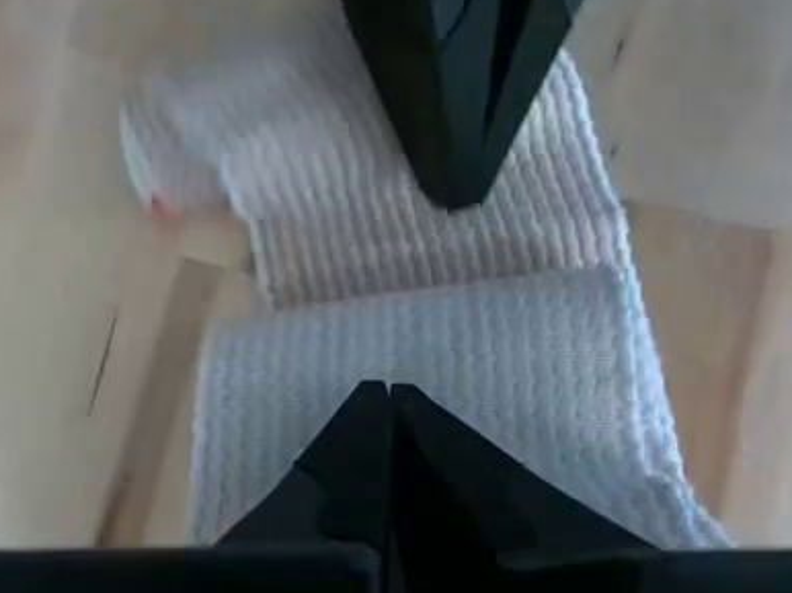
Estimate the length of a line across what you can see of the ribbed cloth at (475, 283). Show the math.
Actual span ≈ 8.0 cm
Edges: (213, 330), (629, 257)
Span in the image = √((629 − 213)² + (330 − 257)²) = 422 px
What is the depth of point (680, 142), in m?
0.135
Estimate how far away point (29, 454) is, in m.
0.139
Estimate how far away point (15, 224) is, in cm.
14.8
